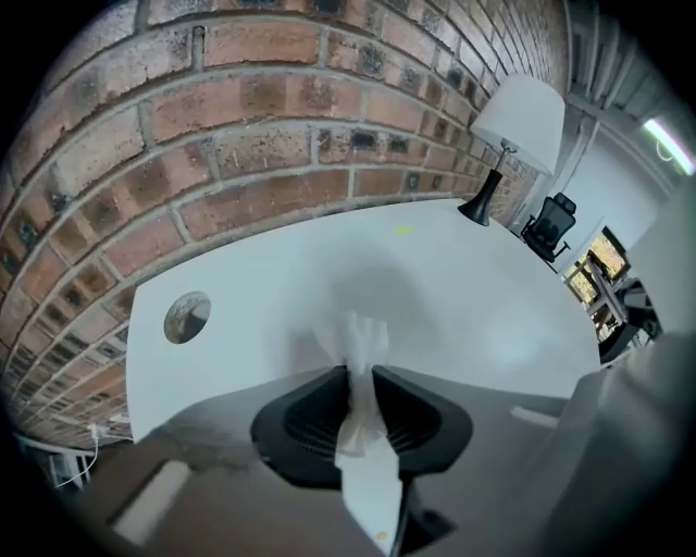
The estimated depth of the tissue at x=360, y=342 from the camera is 5.1 inches.
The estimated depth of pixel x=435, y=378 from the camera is 4.6 inches.
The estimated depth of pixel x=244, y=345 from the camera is 4.5 inches.
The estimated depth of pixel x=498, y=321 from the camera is 6.3 inches.
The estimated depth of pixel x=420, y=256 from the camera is 8.5 inches.
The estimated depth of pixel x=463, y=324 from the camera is 6.0 inches.
